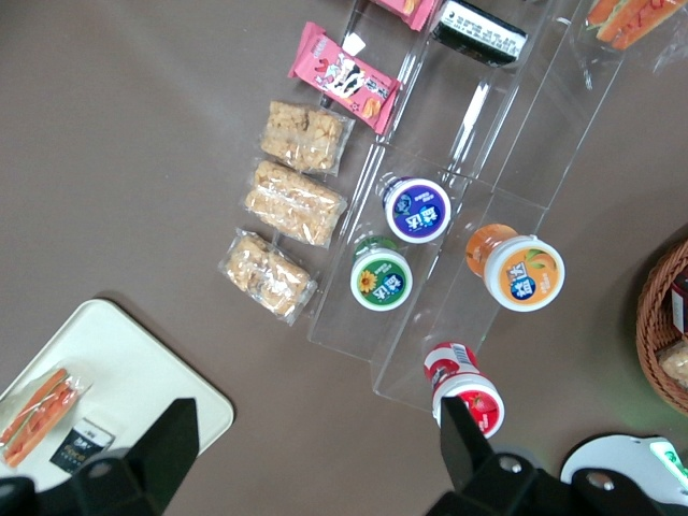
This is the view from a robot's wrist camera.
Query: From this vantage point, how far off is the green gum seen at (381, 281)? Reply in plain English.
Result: Roughly 0.364 meters.
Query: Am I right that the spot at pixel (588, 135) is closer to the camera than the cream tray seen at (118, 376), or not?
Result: Yes
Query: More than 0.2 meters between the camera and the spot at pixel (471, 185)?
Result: Yes
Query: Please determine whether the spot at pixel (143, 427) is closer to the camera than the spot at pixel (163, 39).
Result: No
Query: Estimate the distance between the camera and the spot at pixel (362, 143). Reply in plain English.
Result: About 0.497 meters.
